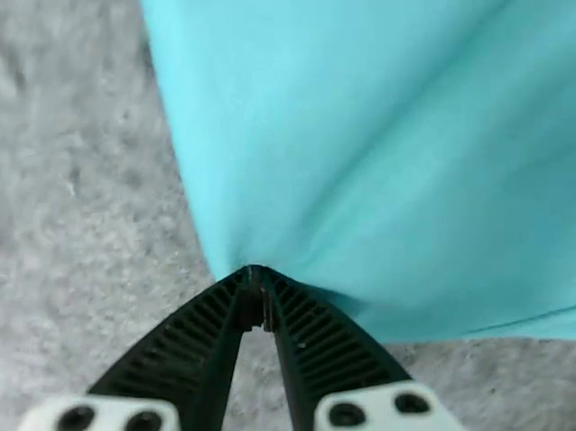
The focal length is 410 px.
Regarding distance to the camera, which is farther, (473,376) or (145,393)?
(473,376)

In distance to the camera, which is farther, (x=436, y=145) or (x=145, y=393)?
(x=436, y=145)

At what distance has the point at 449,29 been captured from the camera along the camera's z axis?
0.10 meters

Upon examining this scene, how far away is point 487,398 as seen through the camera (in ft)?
0.54

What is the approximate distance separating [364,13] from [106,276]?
0.362ft

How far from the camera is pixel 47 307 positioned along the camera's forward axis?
0.460ft

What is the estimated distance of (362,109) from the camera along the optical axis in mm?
109

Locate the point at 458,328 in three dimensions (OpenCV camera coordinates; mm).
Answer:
(57, 38, 141)

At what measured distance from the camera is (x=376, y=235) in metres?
0.12

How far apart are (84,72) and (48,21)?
14mm

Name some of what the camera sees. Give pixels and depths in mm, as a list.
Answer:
- teal shirt (378, 134): 113 mm

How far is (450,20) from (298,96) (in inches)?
1.58

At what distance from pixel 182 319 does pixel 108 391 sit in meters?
0.03

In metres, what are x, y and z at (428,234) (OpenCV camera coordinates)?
(0.042, 0.006, 0.125)

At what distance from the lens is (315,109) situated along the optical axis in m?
0.11

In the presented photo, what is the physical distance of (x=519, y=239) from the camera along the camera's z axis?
0.13m

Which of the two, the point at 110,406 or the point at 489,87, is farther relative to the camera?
the point at 489,87

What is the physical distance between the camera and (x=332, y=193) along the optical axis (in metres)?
0.12
